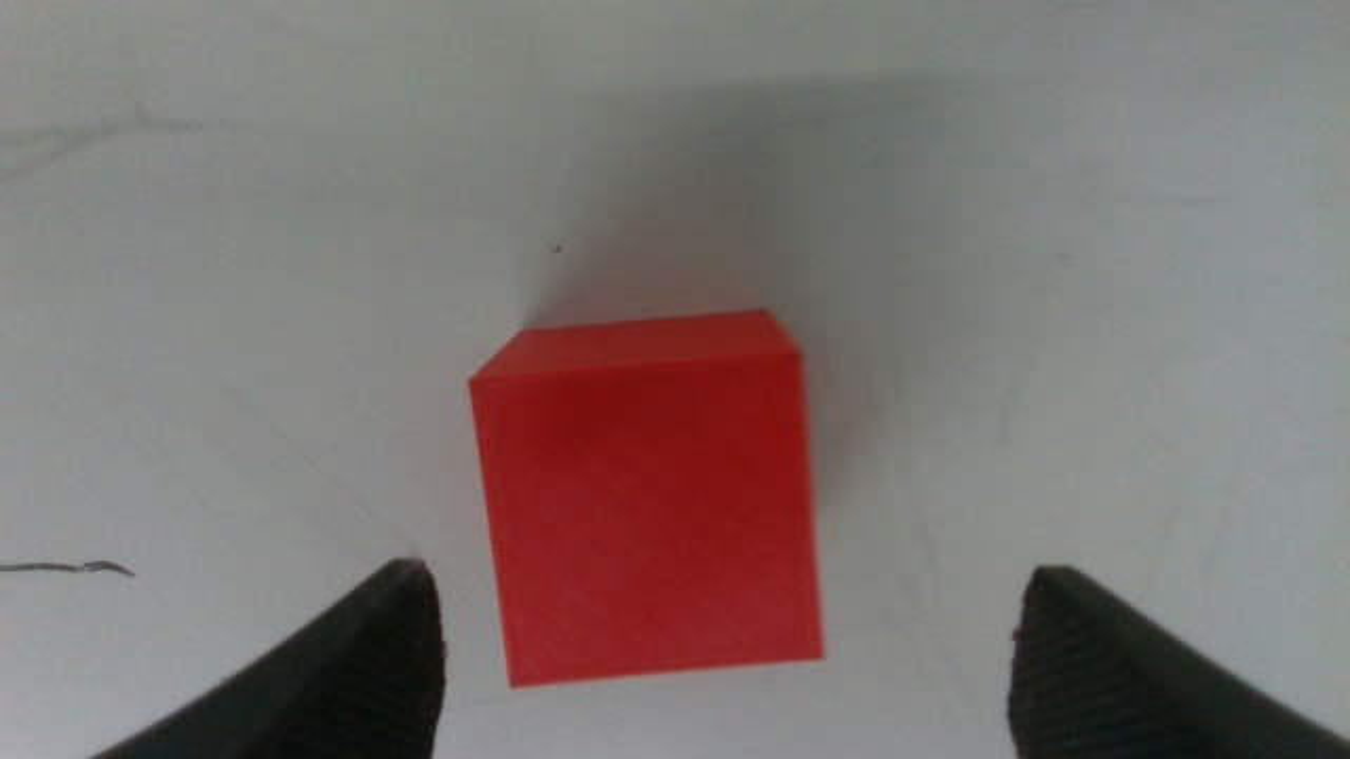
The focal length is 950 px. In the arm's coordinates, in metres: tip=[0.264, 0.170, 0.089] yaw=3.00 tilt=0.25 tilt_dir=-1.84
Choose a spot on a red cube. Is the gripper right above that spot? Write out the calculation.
Red cube: pixel (642, 496)
Going straight down, the gripper lands at: (707, 583)
Offset right in the picture: about -0.010 m
Offset up in the picture: about 0.014 m
Picture right, in the arm's axes = (cos(yaw), sin(yaw)) = (cos(3.00), sin(3.00)) = (-0.990, 0.141)
Picture up, in the arm's axes = (-sin(yaw), cos(yaw)) = (-0.141, -0.990)
Move = offset right * picture right + offset up * picture up = -0.010 * (-0.990, 0.141) + 0.014 * (-0.141, -0.990) = (0.008, -0.015) m
Target = tip + move = (0.264, 0.170) + (0.008, -0.015) = (0.272, 0.155) m
Distance to move = sqrt(0.008^2 + (-0.015)^2) = 0.017 m
Lined up (within 0.02 m)? 0.017 < 0.02, so yes
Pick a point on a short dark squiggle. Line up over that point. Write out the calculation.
Short dark squiggle: pixel (51, 568)
Going straight down, the gripper lands at: (707, 583)
Offset right in the picture: about -0.126 m
Offset up in the picture: about -0.011 m
Picture right, in the arm's axes = (cos(yaw), sin(yaw)) = (cos(3.00), sin(3.00)) = (-0.990, 0.141)
Picture up, in the arm's axes = (-sin(yaw), cos(yaw)) = (-0.141, -0.990)
Move = offset right * picture right + offset up * picture up = -0.126 * (-0.990, 0.141) + (-0.011) * (-0.141, -0.990) = (0.126, -0.007) m
Target = tip + move = (0.264, 0.170) + (0.126, -0.007) = (0.390, 0.163) m
Distance to move = sqrt(0.126^2 + (-0.007)^2) = 0.126 m
Lined up to begin with (within 0.02 m)? 0.126 >= 0.02, so no
